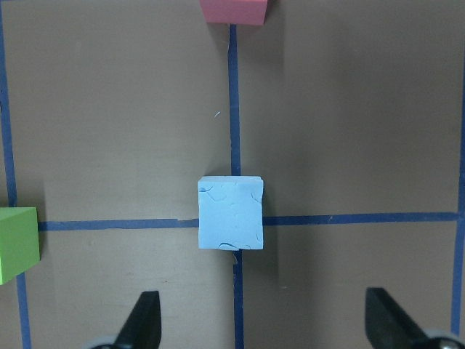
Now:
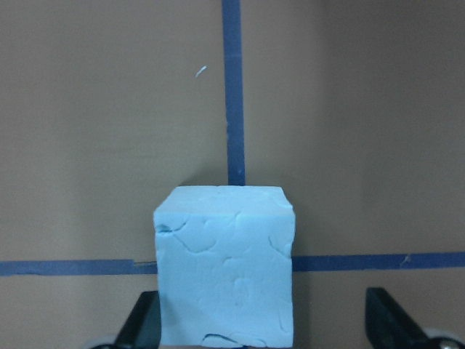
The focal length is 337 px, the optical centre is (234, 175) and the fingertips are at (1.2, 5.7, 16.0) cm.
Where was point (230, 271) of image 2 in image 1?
[233, 210]
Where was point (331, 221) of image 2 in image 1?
[288, 196]
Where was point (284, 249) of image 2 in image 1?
[258, 199]
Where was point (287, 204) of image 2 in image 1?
[260, 180]
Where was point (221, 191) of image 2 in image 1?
[227, 177]
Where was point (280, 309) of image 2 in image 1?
[256, 229]
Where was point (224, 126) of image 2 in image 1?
[229, 143]
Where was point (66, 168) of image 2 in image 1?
[142, 166]
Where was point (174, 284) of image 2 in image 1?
[207, 216]
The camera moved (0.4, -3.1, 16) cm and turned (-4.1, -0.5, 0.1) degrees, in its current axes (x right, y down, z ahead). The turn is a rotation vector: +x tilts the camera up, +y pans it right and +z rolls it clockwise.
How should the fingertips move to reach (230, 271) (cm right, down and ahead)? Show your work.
Match in image 1: (233, 210)
Lens distortion: small
With the camera's turn undone = (233, 210) rotated by (4.1, 0.5, -0.1) degrees = (236, 186)
Disparity in y = 186 - 271 = -85 px
Pixels from centre = 186 - 175 = 11 px
Depth = (focal length · move down - pixels from centre · move ahead) / disparity = (337 · (-3.1) - 11 · 16) / (-85) = (-1044.7 - 176) / (-85) = -1220.7 / (-85) = 14.4 cm
Right of the camera = (x - centre x) · depth / focal length = (230 - 234) · 14.4 / 337 = -0.2 cm
Down from the camera = (y - centre y) · depth / focal length = (271 - 175) · 14.4 / 337 = 4.1 cm
From the fingertips = (right, down, depth) - fingertips = (-0.2, 4.1, 14.4) - (1.2, 5.7, 16.0) = (-1.4, -1.6, -1.6) cm
Between the fingers? no
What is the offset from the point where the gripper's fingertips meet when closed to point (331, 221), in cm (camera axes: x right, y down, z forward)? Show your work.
Match in image 1: (288, 196)
Lens distortion: small
With the camera's turn undone = (288, 196) rotated by (4.1, 0.5, -0.1) degrees = (291, 172)
Disparity in y = 172 - 221 = -49 px
Pixels from centre = 172 - 175 = -3 px
Depth = (focal length · move down - pixels from centre · move ahead) / disparity = (337 · (-3.1) - (-3) · 16) / (-49) = (-1044.7 - (-48)) / (-49) = -996.7 / (-49) = 20.3 cm
Right of the camera = (x - centre x) · depth / focal length = (331 - 234) · 20.3 / 337 = 5.8 cm
Down from the camera = (y - centre y) · depth / focal length = (221 - 175) · 20.3 / 337 = 2.8 cm
From the fingertips = (right, down, depth) - fingertips = (5.8, 2.8, 20.3) - (1.2, 5.7, 16.0) = (4.6, -2.9, 4.3) cm
Between the fingers? no
